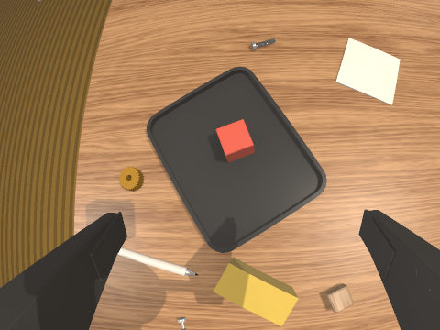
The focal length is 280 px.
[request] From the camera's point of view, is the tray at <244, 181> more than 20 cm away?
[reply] Yes.
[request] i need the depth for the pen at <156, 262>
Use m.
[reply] 0.276 m.
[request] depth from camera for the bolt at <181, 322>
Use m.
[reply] Close to 0.258 m.
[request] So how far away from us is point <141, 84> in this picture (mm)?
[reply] About 339 mm.
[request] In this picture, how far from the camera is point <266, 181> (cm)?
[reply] Its depth is about 28.5 cm.
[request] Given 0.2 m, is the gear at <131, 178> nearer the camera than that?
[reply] No.
